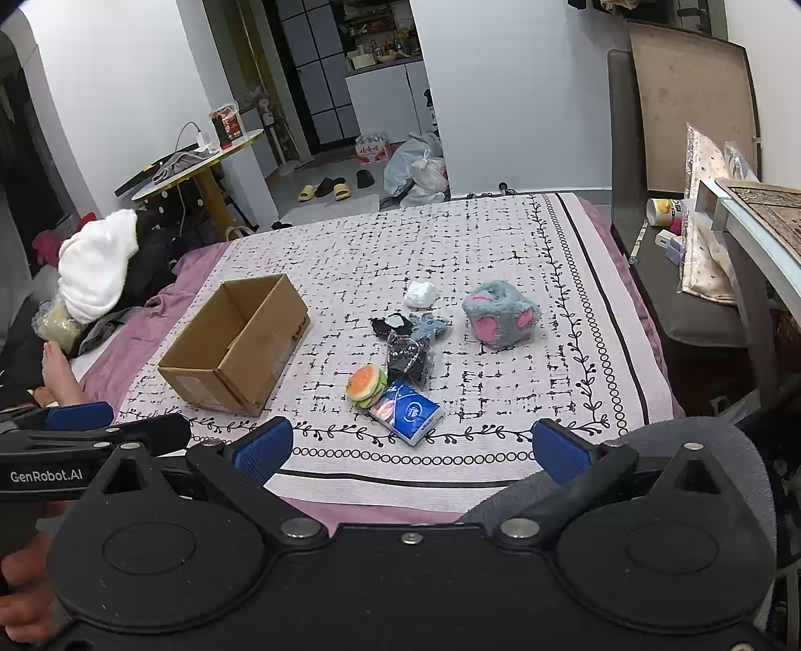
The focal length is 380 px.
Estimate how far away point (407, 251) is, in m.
0.712
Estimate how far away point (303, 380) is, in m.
0.502
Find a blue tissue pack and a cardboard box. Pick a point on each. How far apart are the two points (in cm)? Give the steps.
Blue tissue pack: pixel (401, 410), depth ≈ 41.5 cm
Cardboard box: pixel (226, 362), depth ≈ 41.4 cm
Gap in the image plane ≈ 22.0 cm
Depth gap = 41.5 − 41.4 = 0.1 cm
Distance = √(gap in the image plane² + depth gap²) = √(22.0² + 0.1²) = 22.0 cm
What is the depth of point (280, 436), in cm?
11.8
